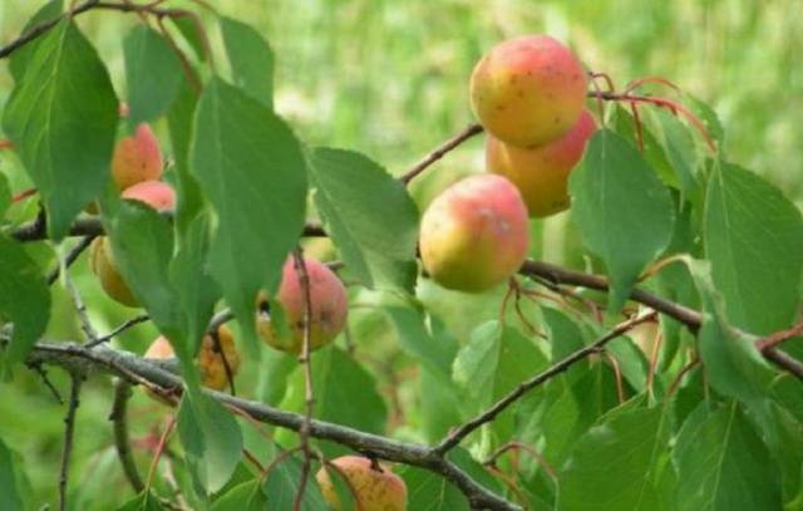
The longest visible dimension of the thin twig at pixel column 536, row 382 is 0.1 m.
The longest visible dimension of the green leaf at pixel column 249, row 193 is 0.1 m.
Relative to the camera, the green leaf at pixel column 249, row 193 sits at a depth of 1.1 m.
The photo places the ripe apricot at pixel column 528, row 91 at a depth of 1.2 m.
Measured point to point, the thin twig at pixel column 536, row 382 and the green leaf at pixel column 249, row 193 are 0.2 m apart.
